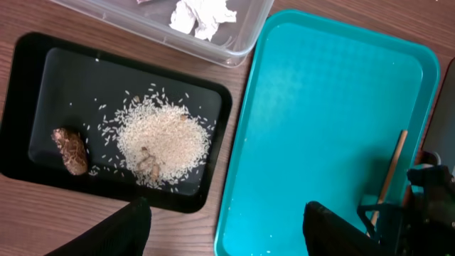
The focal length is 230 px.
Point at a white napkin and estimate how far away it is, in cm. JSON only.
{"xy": [202, 16], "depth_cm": 29.5}
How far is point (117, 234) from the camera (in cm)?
6.8
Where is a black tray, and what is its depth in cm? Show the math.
Pixel: (29, 99)
Endpoints: (99, 195), (126, 58)
Apparent span = sqrt((126 - 99)**2 + (195 - 58)**2) = 140 px
Real span ~ 19.8 cm
Distance from the camera = focal length * real span / apparent span = 230 * 19.8 / 140 = 32.5 cm
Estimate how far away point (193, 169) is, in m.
0.35
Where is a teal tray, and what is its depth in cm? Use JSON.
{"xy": [320, 92], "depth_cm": 36.5}
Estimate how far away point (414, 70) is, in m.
0.38
